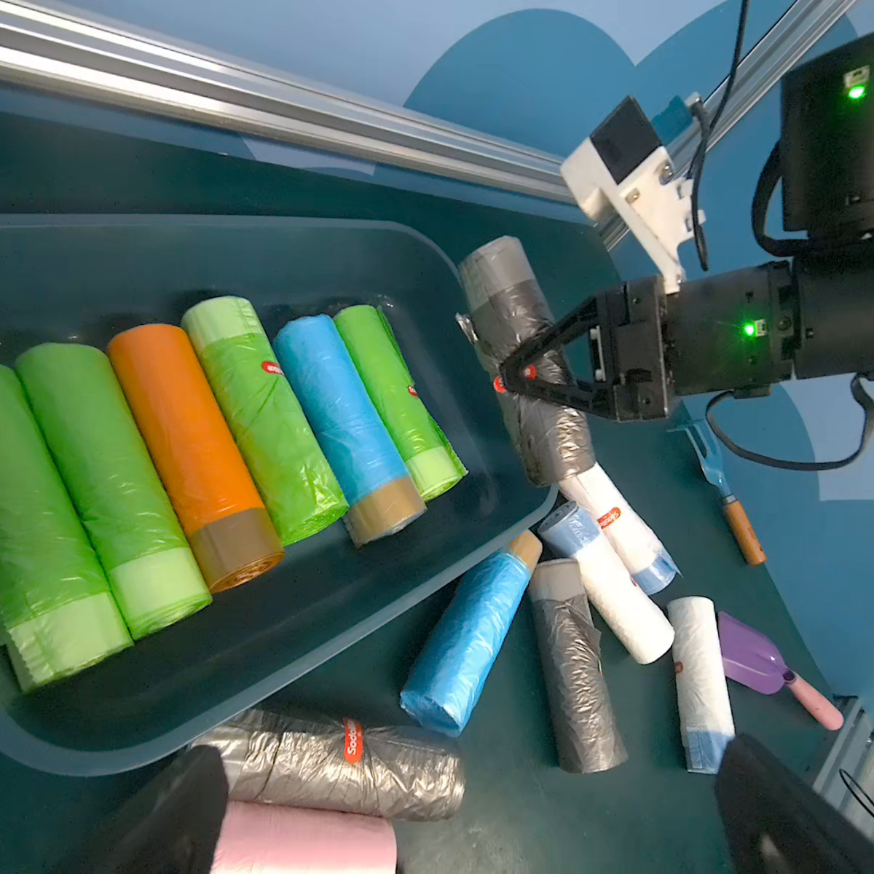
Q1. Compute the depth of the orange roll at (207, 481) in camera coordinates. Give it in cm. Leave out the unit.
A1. 26.3

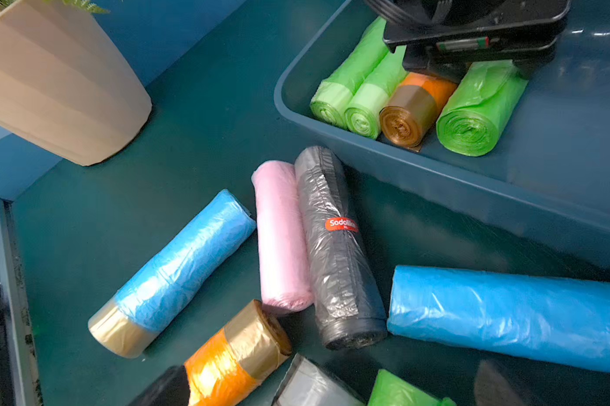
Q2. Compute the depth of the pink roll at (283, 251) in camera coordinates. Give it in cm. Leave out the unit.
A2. 23.4

